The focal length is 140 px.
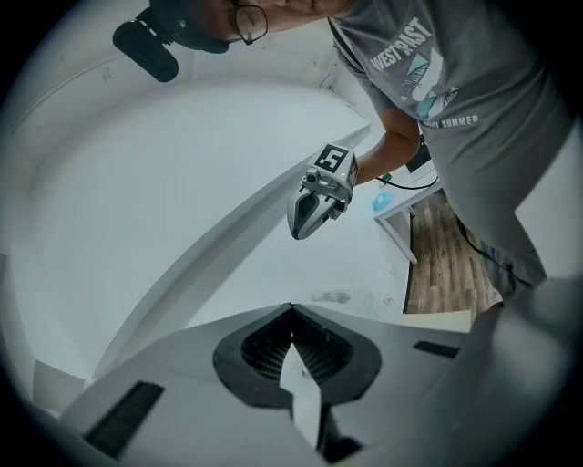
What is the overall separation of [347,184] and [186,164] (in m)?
0.593

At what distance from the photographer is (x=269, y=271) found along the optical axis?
0.600 metres

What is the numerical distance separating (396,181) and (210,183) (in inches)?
59.79

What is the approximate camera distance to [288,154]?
2.279 ft

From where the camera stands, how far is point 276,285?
591 millimetres

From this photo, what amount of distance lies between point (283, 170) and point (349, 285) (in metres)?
0.725

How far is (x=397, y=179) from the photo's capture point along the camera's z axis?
1122 mm

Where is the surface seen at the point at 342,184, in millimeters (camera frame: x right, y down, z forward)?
(93, -91, 238)

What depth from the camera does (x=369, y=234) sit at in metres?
0.976

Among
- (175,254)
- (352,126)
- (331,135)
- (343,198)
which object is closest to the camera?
(343,198)

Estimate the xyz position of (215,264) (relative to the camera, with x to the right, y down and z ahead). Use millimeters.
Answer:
(-317, 126, 520)

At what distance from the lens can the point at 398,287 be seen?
93.5 cm

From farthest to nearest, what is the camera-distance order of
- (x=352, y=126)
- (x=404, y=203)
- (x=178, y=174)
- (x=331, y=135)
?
(x=352, y=126), (x=331, y=135), (x=404, y=203), (x=178, y=174)

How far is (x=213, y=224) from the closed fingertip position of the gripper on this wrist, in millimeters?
418

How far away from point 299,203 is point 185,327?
2.007ft

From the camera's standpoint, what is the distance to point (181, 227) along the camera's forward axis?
371 mm

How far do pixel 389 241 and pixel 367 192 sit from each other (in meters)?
0.499

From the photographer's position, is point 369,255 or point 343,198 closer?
point 343,198

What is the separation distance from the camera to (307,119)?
3.293 ft

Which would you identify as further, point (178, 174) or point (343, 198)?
point (178, 174)

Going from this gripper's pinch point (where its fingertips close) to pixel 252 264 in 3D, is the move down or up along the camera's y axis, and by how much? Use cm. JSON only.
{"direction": "down", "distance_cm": 8.0}

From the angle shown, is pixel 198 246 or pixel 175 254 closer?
pixel 175 254

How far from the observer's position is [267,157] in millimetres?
621

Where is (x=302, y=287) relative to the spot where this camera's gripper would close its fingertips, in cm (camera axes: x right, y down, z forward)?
(4.4, 20.6, 52.3)

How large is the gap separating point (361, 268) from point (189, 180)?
1.012 meters

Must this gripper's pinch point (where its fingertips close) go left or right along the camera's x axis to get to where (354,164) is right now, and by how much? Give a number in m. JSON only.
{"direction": "right", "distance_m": 0.112}

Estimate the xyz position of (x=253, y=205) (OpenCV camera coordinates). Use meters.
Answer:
(-0.190, -0.139, 0.660)
